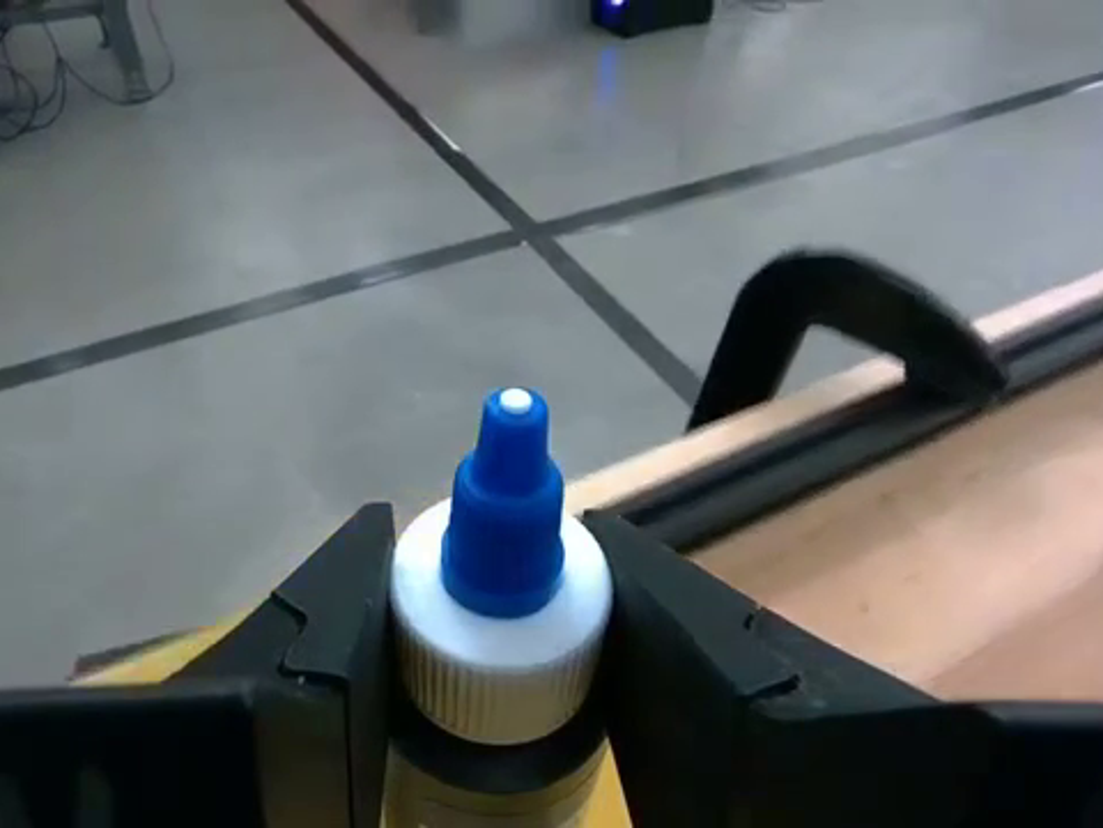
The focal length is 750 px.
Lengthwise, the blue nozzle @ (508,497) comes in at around 2.5 centimetres.
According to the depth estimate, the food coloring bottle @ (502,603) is 8.3 centimetres from the camera.
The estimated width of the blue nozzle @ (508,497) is 1.2 centimetres.
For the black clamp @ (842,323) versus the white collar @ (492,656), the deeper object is the black clamp.
